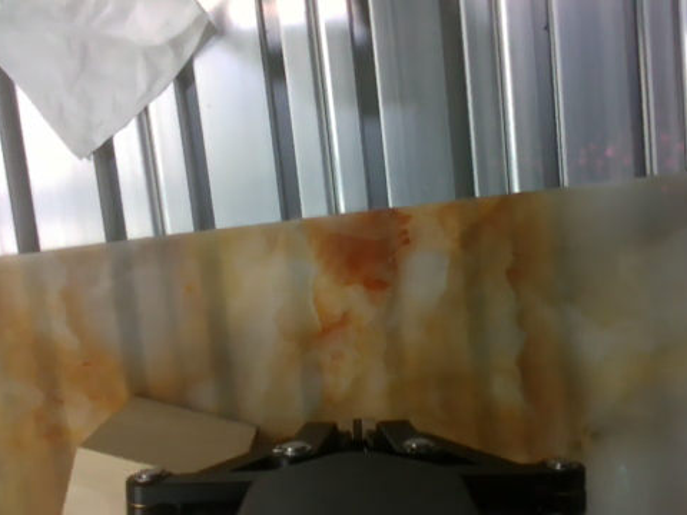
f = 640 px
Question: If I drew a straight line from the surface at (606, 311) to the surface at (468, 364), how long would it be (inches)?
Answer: approximately 2.6 inches

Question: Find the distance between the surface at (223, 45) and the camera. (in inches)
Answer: approximately 11.3 inches

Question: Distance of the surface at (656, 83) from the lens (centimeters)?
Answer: approximately 28.3 centimeters

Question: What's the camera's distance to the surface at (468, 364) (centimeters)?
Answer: approximately 29.9 centimeters

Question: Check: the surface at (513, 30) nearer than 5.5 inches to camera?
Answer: no

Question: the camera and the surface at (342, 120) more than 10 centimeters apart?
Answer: yes

